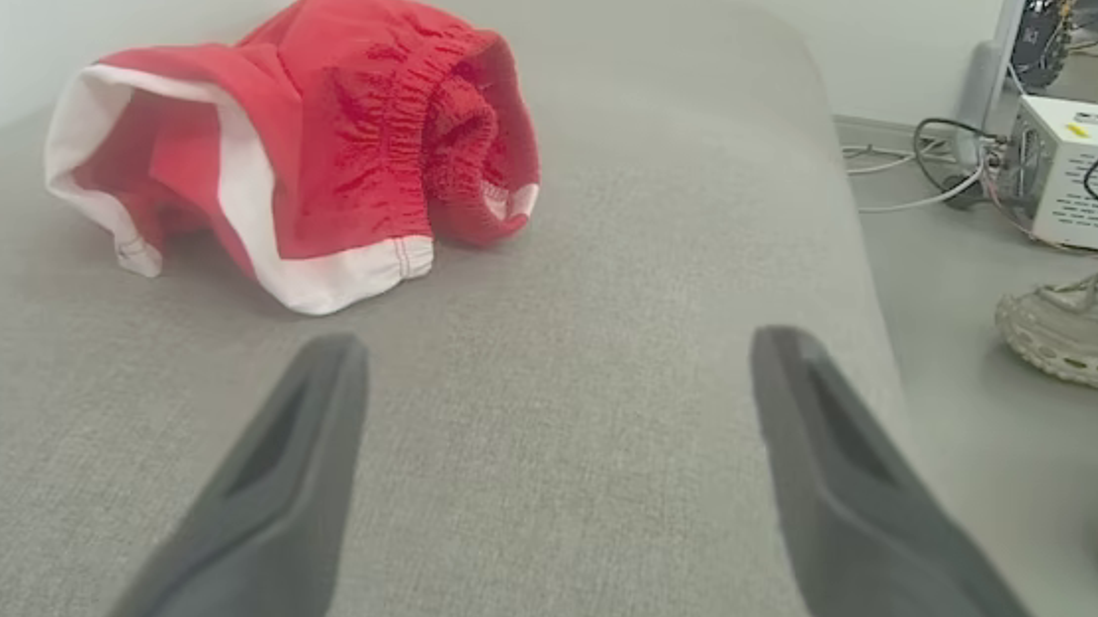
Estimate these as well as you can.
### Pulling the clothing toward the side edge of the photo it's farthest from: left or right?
Right.

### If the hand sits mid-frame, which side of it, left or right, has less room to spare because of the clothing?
Left.

